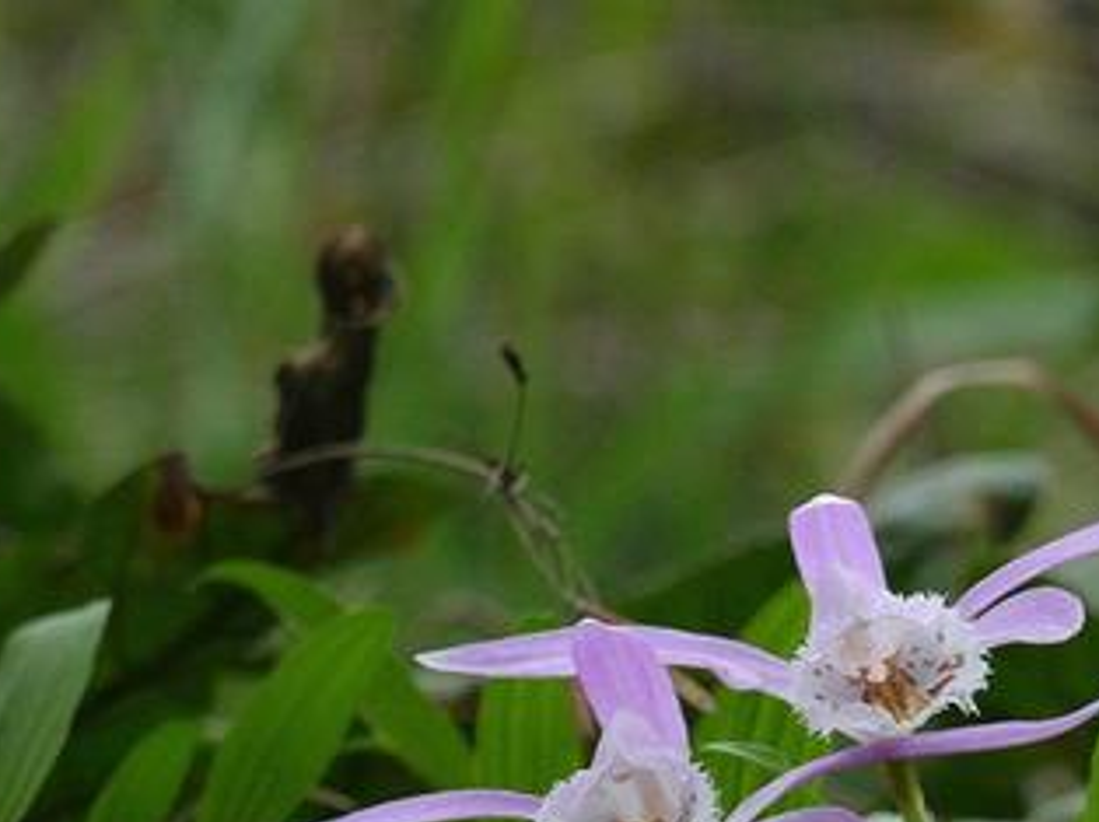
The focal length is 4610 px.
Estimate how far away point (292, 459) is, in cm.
63.5
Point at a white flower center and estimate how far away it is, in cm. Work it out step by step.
Location: (887, 666)
Endpoints: (796, 694), (978, 641)
Apparent span = sqrt((978 - 796)^2 + (694 - 641)^2) = 190 px
Actual span: about 1.8 cm
Depth = focal length * actual span / apparent span = 4610 * 1.8 / 190 = 43.7 cm
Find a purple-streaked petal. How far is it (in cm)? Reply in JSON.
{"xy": [918, 750], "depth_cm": 42.6}
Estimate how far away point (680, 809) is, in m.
0.439
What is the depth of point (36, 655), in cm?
55.1
